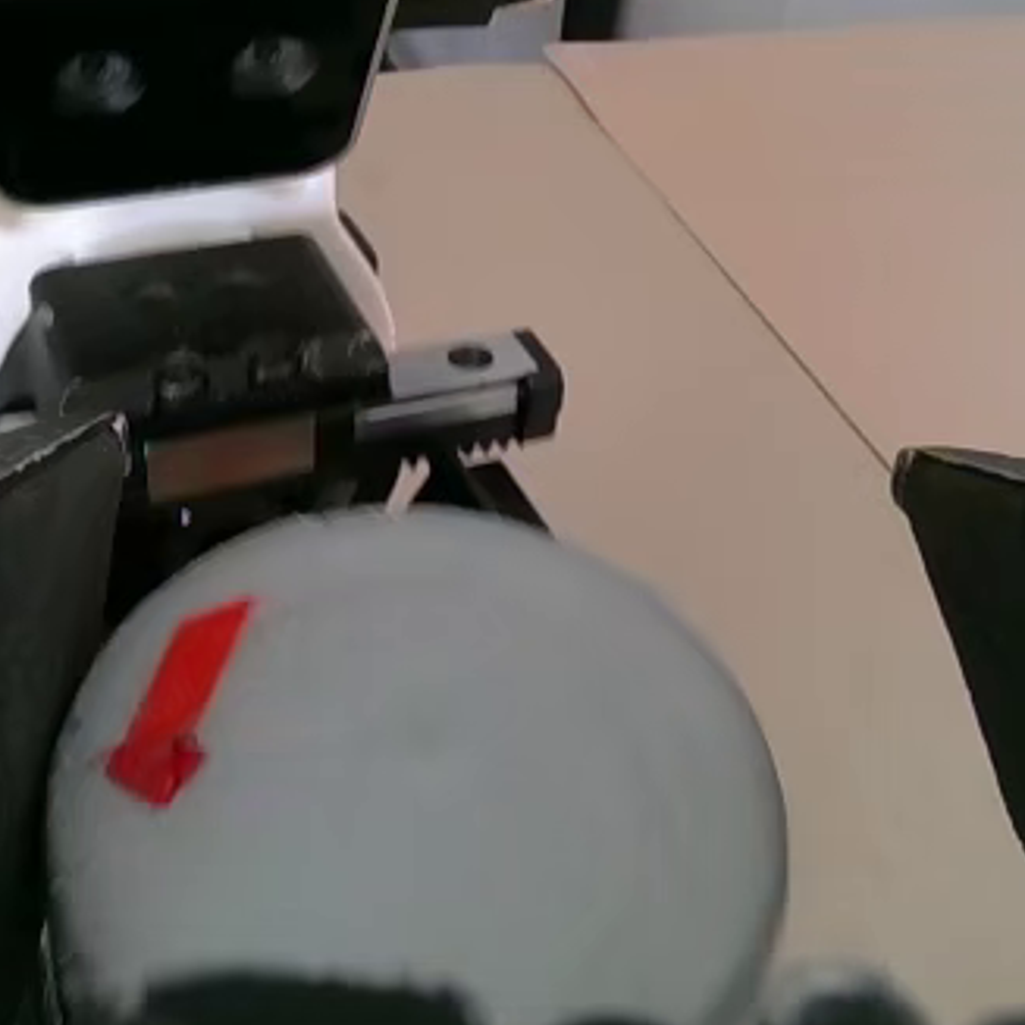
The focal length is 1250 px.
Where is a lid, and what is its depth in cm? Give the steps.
Position in the image: (402, 738)
Endpoints: (68, 719), (784, 850)
Span in pixels = sqrt((784 - 68)^2 + (850 - 719)^2) = 728 px
Physical span: about 4.7 cm
Distance from the camera = focal length * physical span / span in pixels = 1250 * 4.7 / 728 = 8.1 cm
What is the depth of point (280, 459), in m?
0.135
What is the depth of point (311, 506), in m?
0.142
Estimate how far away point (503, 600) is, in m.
0.090
